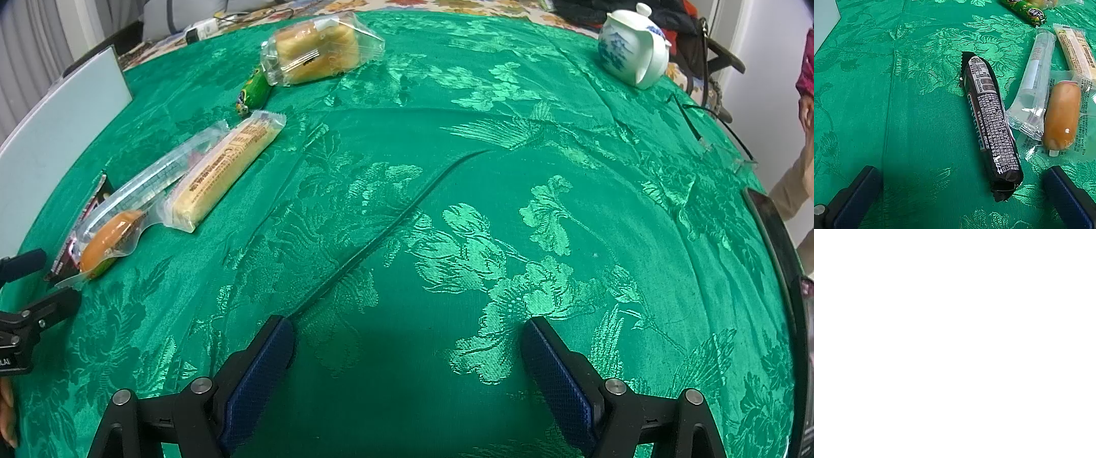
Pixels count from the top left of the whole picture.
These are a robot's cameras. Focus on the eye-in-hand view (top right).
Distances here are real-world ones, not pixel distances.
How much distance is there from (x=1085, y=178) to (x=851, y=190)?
0.463ft

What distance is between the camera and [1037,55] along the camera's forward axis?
155 mm

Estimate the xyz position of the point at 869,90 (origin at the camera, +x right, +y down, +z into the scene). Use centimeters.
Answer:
(-7.4, -2.1, 15.7)

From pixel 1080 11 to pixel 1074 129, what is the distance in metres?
0.291

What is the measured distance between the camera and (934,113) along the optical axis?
0.460ft

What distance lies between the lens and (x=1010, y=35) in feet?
0.657

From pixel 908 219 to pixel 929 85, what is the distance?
0.103m

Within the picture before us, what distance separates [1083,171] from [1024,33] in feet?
0.547

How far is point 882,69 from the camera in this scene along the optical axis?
172 millimetres

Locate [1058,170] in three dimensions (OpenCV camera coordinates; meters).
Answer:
(0.059, 0.033, 0.097)

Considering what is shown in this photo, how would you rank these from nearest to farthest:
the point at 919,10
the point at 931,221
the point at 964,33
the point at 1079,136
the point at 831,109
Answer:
the point at 931,221
the point at 1079,136
the point at 831,109
the point at 964,33
the point at 919,10

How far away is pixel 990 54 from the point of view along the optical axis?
7.00 inches

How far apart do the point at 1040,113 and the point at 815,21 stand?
0.289m

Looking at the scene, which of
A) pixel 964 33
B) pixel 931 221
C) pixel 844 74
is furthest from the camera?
pixel 964 33

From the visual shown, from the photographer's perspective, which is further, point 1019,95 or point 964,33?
point 964,33

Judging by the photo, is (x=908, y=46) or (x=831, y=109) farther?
(x=908, y=46)

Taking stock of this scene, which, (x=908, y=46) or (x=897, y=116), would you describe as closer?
(x=897, y=116)

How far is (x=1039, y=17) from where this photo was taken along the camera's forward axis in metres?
0.201

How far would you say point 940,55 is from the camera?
0.589ft

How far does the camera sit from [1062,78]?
0.156 meters

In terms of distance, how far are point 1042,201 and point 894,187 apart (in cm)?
9.1

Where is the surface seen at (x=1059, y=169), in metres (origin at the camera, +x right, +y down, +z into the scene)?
(0.061, 0.032, 0.098)

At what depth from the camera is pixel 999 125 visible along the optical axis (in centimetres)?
11.0
